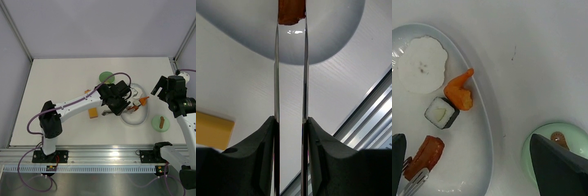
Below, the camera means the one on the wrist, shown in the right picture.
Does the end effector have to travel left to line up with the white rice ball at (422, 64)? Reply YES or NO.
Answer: YES
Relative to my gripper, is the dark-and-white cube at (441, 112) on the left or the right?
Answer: left
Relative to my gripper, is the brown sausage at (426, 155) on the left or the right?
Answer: left
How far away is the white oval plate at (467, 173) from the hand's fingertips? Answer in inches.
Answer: 9.7
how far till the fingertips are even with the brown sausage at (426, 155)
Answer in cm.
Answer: 8.7
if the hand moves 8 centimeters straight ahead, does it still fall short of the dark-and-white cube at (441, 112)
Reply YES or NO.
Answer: YES
